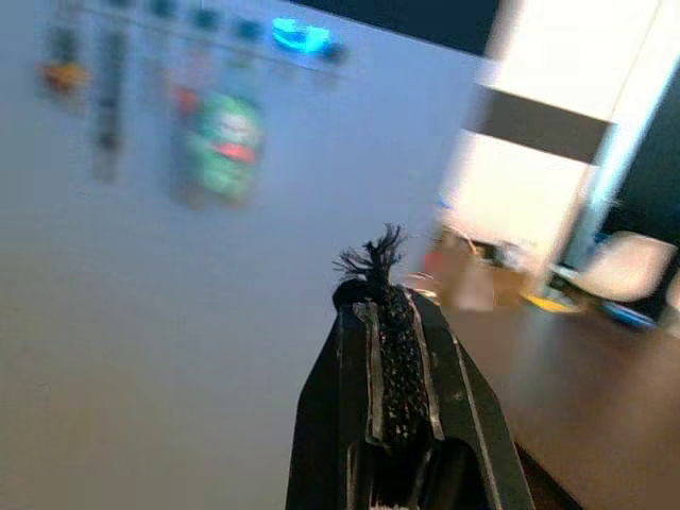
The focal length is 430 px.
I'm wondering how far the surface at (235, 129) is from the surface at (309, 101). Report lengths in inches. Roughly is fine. Around 3 inches
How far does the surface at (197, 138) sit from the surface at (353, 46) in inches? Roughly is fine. Around 7 inches
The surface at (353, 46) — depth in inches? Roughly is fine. Around 17 inches
